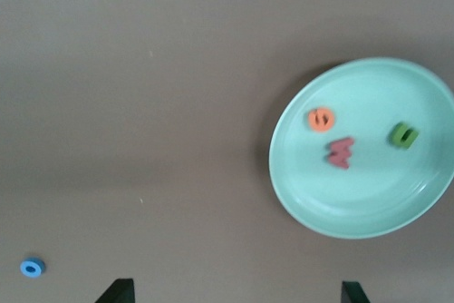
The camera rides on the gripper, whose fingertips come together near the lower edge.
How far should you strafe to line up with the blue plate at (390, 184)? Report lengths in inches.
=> Laterally, the blue plate at (390, 184) lies away from the gripper tips by 6.1 in to the right.
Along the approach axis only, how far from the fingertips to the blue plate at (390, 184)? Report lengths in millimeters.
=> Ignoring sideways offset, the blue plate at (390, 184) is ahead of the fingertips along the gripper's pointing direction by 235 mm.
